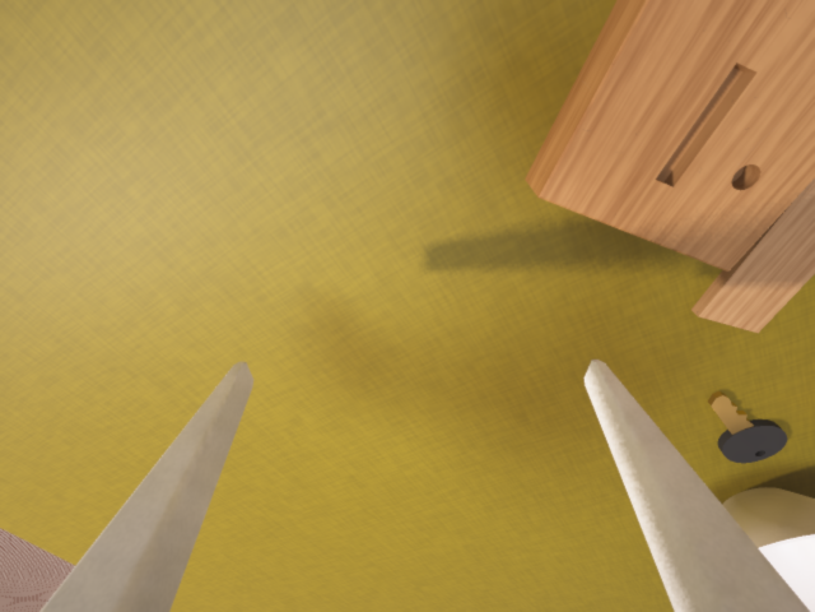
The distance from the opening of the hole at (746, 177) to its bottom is 0.6 centimeters.
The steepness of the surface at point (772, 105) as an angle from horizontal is 0 deg.
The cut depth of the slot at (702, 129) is 0.5 centimeters.
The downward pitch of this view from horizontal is 57 deg.
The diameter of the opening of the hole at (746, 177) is 0.6 centimeters.
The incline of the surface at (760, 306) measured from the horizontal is 0 deg.
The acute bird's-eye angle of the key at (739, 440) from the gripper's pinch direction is 39 deg.
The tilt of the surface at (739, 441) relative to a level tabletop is 1 deg.
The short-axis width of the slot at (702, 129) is 0.5 centimeters.
